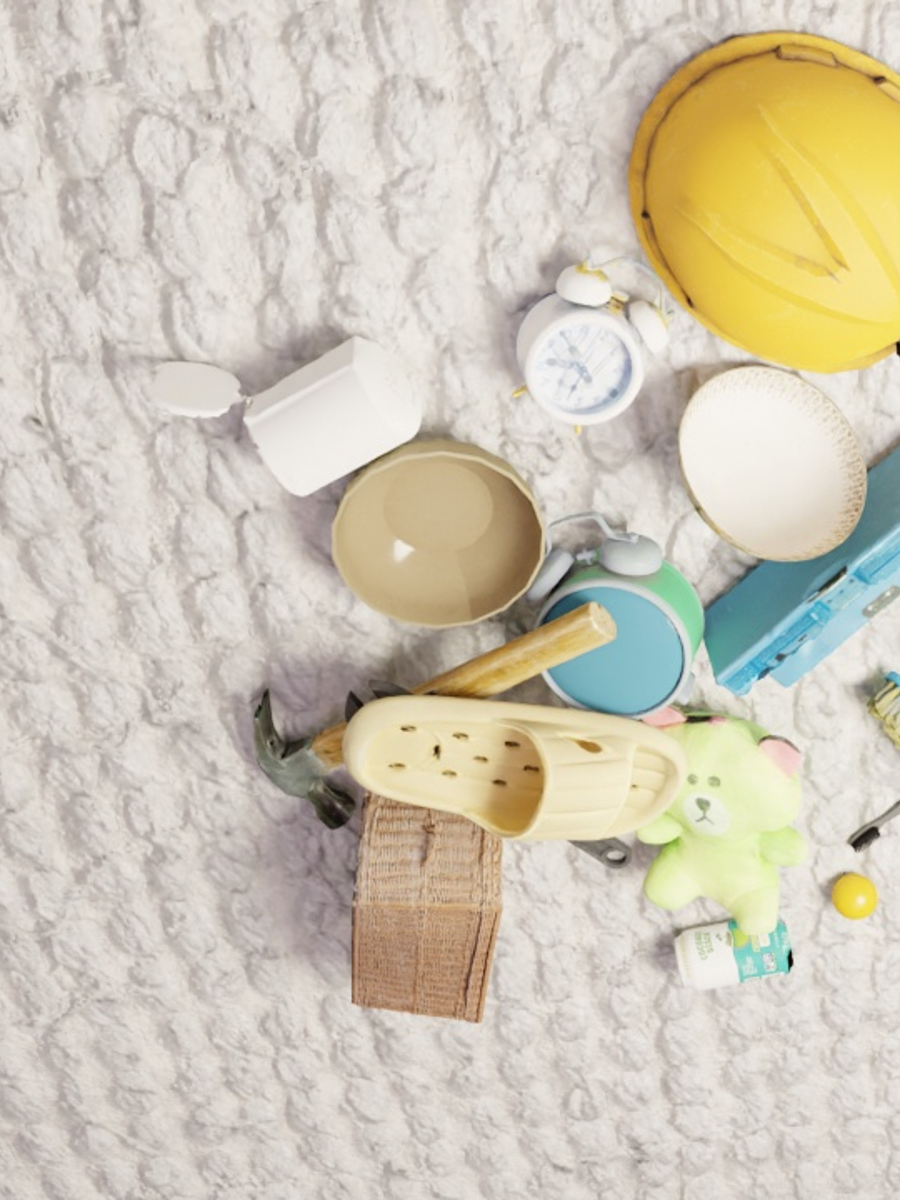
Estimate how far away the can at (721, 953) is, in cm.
136.6
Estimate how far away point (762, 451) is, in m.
1.05
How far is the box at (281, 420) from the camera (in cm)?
103.3
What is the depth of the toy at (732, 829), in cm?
125.0
